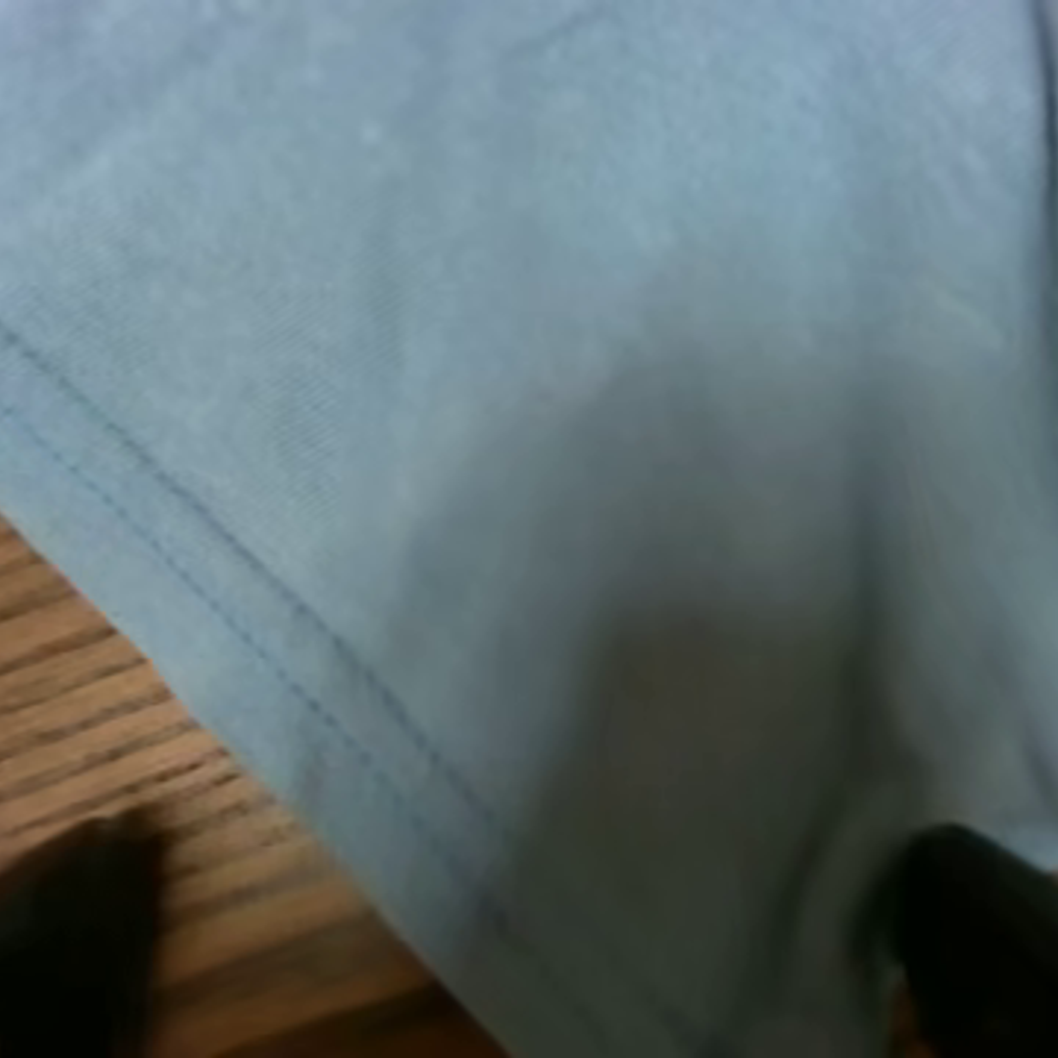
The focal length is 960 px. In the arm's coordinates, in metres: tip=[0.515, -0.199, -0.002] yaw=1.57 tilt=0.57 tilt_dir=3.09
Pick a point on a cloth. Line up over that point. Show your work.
Cloth: pixel (721, 427)
Where the gripper would land: (518, 870)
Offset right in the picture: about 0.022 m
Offset up in the picture: about 0.046 m
Picture right, in the arm's axes = (cos(yaw), sin(yaw)) = (cos(1.57), sin(1.57)) = (0.001, 1.000)
Picture up, in the arm's axes = (-sin(yaw), cos(yaw)) = (-1.000, 0.001)
Move = offset right * picture right + offset up * picture up = 0.022 * (0.001, 1.000) + 0.046 * (-1.000, 0.001) = (-0.046, 0.022) m
New position = tip + move = (0.515, -0.199) + (-0.046, 0.022) = (0.469, -0.177) m
Length of the move = sqrt((-0.046)^2 + 0.022^2) = 0.051 m
Lined up to begin with (within 0.02 m)? 0.051 >= 0.02, so no
